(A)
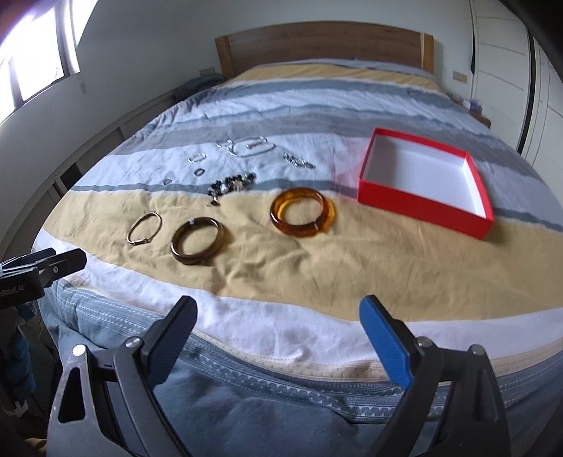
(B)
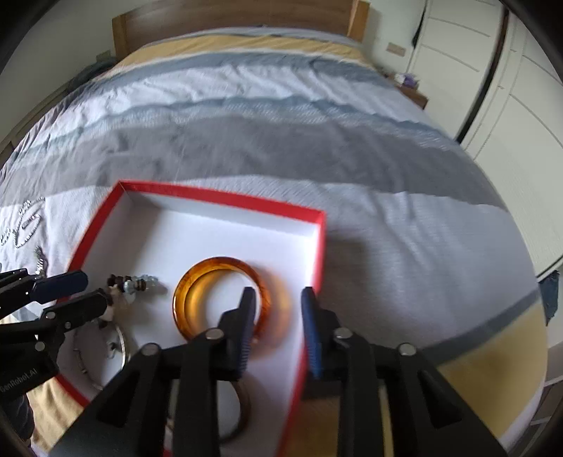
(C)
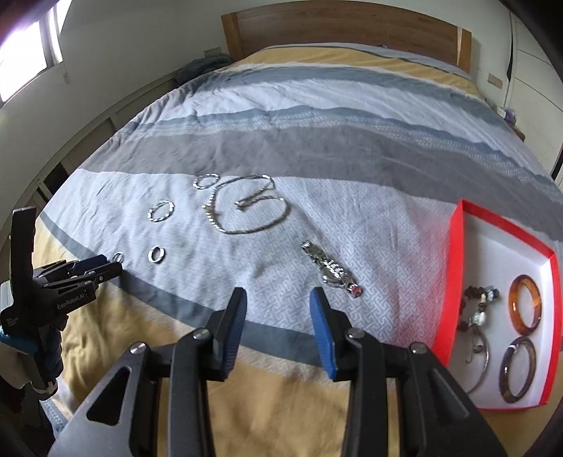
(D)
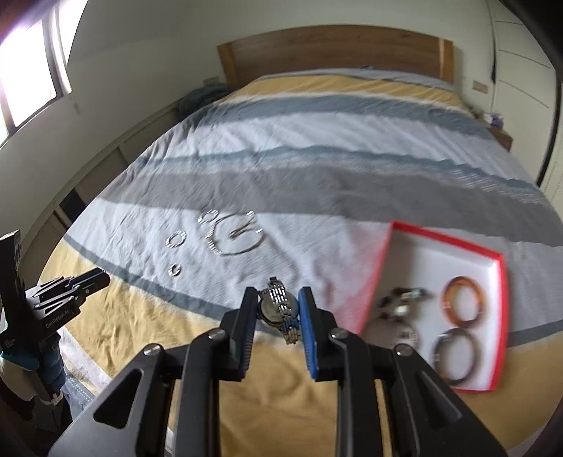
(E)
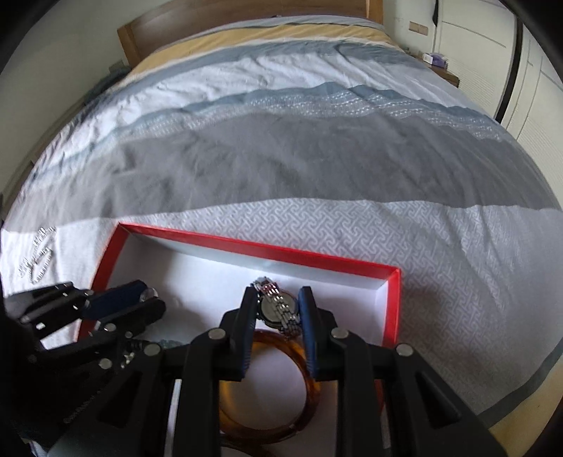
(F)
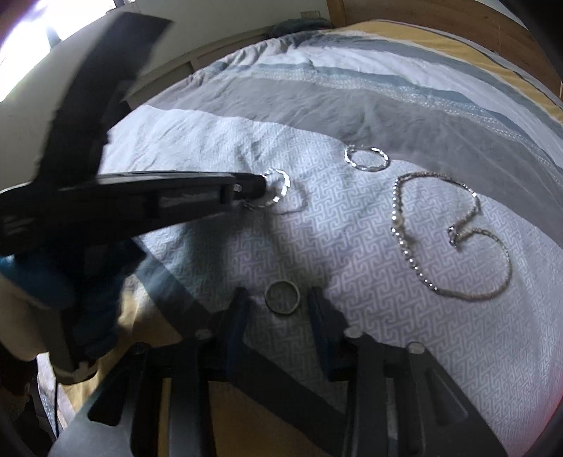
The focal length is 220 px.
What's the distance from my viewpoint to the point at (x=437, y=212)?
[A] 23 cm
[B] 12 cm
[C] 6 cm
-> B
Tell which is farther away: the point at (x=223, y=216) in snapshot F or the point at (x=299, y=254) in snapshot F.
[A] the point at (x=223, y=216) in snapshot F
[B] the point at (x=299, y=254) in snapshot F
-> A
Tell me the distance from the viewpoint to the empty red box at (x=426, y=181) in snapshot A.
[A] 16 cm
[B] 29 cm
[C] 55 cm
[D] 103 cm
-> B
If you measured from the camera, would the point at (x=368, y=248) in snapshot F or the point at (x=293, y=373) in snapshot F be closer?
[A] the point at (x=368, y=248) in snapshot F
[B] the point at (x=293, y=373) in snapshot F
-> B
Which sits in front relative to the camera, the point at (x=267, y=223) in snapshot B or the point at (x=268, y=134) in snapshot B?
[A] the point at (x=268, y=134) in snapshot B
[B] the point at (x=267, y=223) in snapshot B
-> B
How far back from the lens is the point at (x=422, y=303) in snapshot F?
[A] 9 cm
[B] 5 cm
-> A
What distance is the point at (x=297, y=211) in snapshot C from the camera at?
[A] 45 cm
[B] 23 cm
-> B
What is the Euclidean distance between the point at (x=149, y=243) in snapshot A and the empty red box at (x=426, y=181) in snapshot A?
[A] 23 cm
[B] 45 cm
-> B
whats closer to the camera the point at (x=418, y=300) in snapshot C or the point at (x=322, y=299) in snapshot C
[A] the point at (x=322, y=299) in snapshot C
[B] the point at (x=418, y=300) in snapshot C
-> A
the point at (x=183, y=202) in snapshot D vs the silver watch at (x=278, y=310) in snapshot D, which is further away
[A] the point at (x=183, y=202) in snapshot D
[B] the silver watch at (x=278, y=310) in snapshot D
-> A
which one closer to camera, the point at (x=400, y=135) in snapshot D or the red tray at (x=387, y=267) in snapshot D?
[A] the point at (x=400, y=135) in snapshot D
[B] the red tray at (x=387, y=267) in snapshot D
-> B
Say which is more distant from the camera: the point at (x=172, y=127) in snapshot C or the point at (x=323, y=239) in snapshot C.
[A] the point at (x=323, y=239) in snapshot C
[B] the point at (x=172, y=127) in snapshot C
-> B
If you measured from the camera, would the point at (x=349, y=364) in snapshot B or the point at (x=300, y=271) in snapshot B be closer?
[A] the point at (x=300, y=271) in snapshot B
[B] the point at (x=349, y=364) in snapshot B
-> B
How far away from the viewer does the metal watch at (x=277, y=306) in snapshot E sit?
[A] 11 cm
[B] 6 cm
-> A
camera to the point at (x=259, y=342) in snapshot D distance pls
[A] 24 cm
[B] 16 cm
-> A
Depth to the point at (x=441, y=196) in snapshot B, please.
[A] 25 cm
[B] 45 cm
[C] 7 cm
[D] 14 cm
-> A
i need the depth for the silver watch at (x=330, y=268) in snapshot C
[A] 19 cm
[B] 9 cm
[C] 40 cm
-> A
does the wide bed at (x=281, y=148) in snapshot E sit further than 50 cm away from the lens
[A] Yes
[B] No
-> B
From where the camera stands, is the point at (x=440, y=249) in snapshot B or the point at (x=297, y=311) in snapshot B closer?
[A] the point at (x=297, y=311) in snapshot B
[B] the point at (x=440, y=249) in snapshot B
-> A
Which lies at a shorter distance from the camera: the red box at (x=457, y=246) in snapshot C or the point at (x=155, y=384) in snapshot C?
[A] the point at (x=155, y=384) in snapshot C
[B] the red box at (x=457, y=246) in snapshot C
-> A
